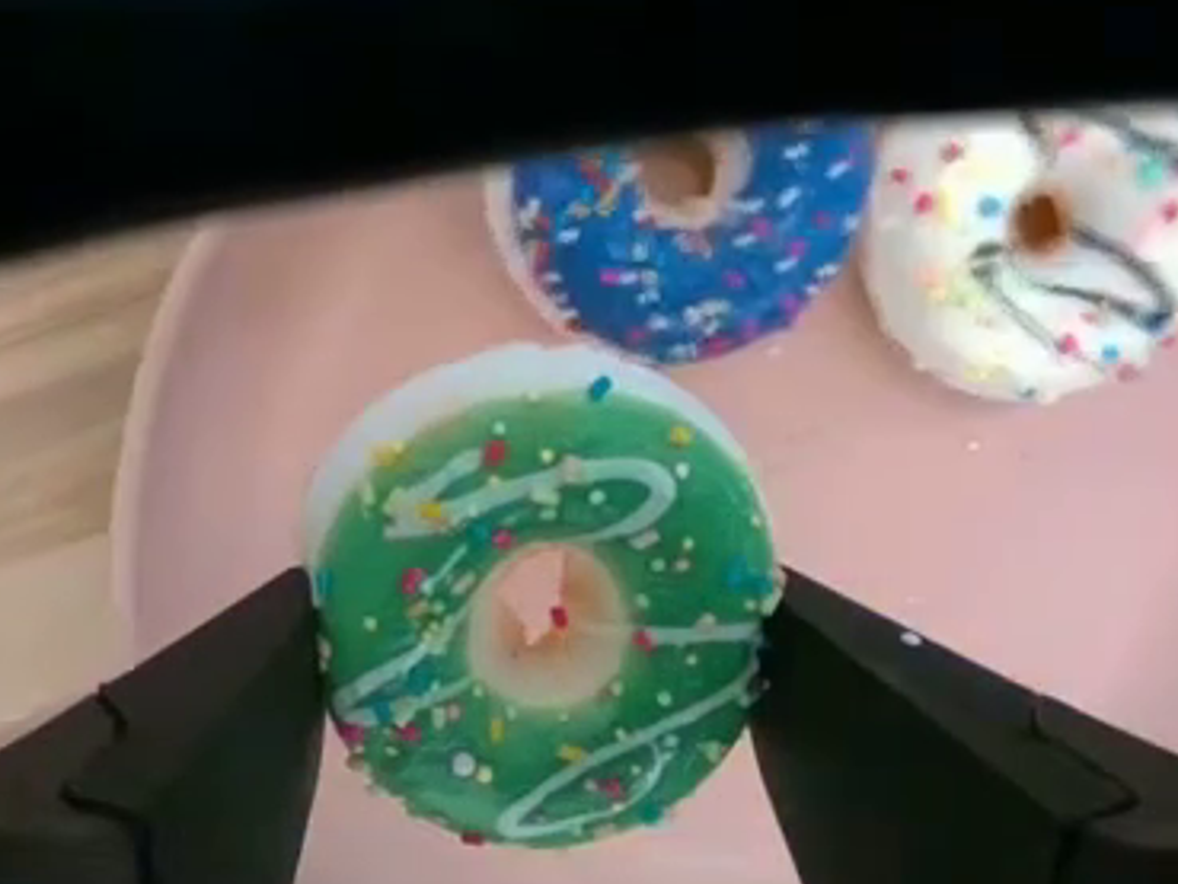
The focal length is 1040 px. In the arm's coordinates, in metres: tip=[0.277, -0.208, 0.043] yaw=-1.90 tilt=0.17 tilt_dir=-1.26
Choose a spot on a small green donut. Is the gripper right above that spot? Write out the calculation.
Small green donut: pixel (544, 473)
Where the gripper would land: (544, 619)
Gap right in the image ≈ -0.003 m
Gap up in the image ≈ 0.019 m
Image right, in the arm's axes = (cos(yaw), sin(yaw)) = (cos(-1.90), sin(-1.90)) = (-0.323, -0.946)
Image up, in the arm's axes = (-sin(yaw), cos(yaw)) = (0.946, -0.323)
Move = gap right · image right + gap up · image up = -0.003 · (-0.323, -0.946) + 0.019 · (0.946, -0.323) = (0.019, -0.003) m
Target = tip + move = (0.277, -0.208) + (0.019, -0.003) = (0.296, -0.211) m
Length of the move = √(0.019² + (-0.003)²) = 0.019 m
Lined up (within 0.02 m)? 0.019 < 0.02, so yes
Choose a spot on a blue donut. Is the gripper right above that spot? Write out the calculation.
Blue donut: pixel (672, 279)
Where the gripper would land: (544, 619)
Gap right in the image ≈ 0.029 m
Gap up in the image ≈ 0.031 m
Image right, in the arm's axes = (cos(yaw), sin(yaw)) = (cos(-1.90), sin(-1.90)) = (-0.323, -0.946)
Image up, in the arm's axes = (-sin(yaw), cos(yaw)) = (0.946, -0.323)
Move = gap right · image right + gap up · image up = 0.029 · (-0.323, -0.946) + 0.031 · (0.946, -0.323) = (0.020, -0.037) m
Target = tip + move = (0.277, -0.208) + (0.020, -0.037) = (0.297, -0.245) m
Length of the move = √(0.020² + (-0.037)²) = 0.042 m
Lined up (within 0.02 m)? 0.042 ≥ 0.02, so no
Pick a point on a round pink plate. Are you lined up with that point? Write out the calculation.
Round pink plate: pixel (1176, 540)
Where the gripper would land: (544, 619)
Gap right in the image ≈ 0.125 m
Gap up in the image ≈ -0.016 m (measured in the arm's xy plane; from this camera angle, the point appears above the landing spot)
Image right, in the arm's axes = (cos(yaw), sin(yaw)) = (cos(-1.90), sin(-1.90)) = (-0.323, -0.946)
Image up, in the arm's axes = (-sin(yaw), cos(yaw)) = (0.946, -0.323)
Move = gap right · image right + gap up · image up = 0.125 · (-0.323, -0.946) + (-0.016) · (0.946, -0.323) = (-0.056, -0.113) m
Target = tip + move = (0.277, -0.208) + (-0.056, -0.113) = (0.221, -0.321) m
Length of the move = √((-0.056)² + (-0.113)²) = 0.126 m
Lined up (within 0.02 m)? 0.126 ≥ 0.02, so no
